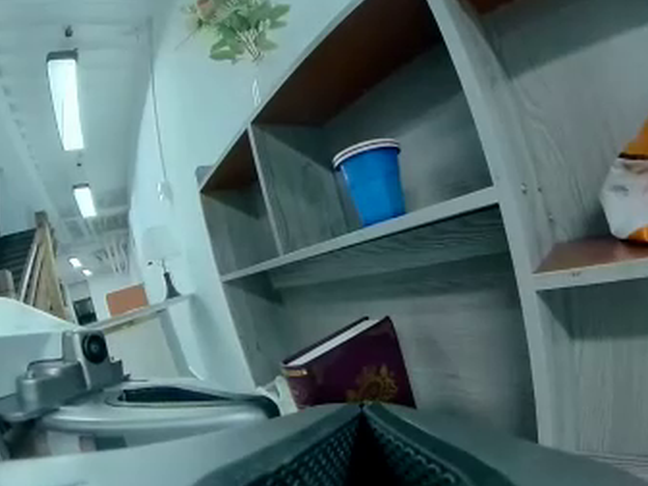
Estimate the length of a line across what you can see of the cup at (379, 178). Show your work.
True size ≈ 6.1 cm
Endpoints: (345, 191), (400, 172)
Apparent size = √((400 - 345)² + (191 - 172)²) = 58 px
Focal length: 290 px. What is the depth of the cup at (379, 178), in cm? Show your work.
Distance = focal length · true size / apparent size = 290 · 6.1 / 58 = 30.5 cm
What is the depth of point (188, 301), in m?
1.569
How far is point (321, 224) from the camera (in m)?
0.458
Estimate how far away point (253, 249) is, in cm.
69.1
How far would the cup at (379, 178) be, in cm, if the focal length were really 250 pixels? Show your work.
Distance = focal length · true size / apparent size = 250 · 6.1 / 58 = 26.3 cm
